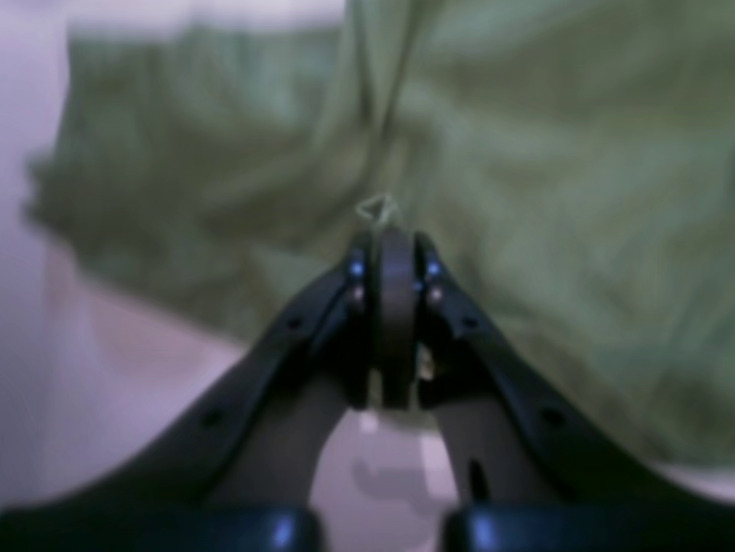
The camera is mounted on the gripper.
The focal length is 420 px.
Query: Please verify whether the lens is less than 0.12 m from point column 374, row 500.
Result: no
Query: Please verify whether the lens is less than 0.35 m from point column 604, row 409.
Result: yes
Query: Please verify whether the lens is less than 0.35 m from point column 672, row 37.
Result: yes
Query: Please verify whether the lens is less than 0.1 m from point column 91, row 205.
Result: no
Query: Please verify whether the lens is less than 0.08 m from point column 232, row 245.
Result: no
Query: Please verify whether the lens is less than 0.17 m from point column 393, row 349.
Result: yes
